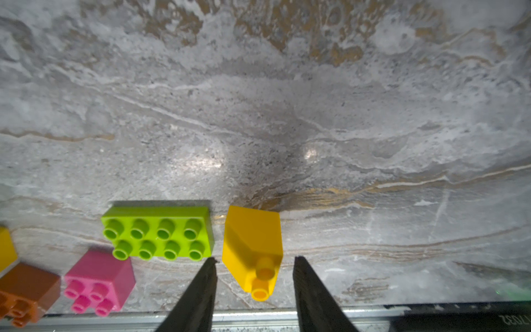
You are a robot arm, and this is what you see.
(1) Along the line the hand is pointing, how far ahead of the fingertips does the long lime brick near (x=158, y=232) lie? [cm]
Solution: 1.8 centimetres
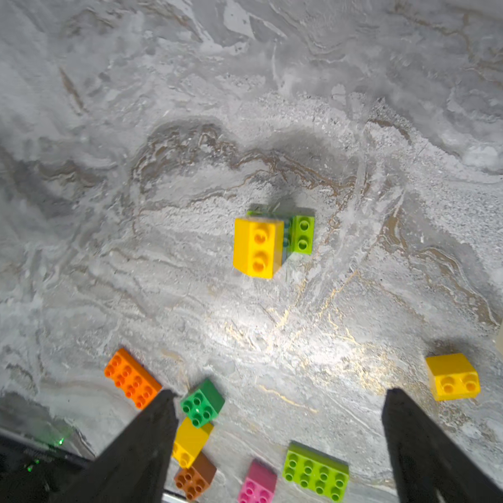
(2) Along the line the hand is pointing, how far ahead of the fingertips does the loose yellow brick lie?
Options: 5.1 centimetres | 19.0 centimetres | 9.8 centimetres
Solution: 9.8 centimetres
